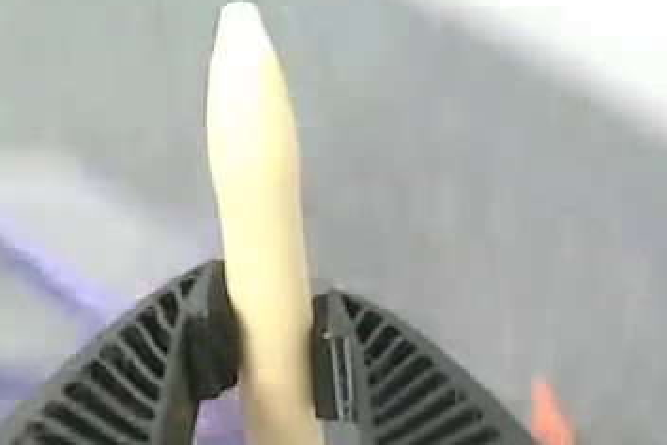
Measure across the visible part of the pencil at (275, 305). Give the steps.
Physical size: about 1.1 cm
Endpoints: (235, 311), (312, 301)
Size in the image = sqrt((312 - 235)^2 + (311 - 301)^2) = 78 px
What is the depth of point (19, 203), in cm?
41.4
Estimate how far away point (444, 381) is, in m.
0.104
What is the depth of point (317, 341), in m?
0.120
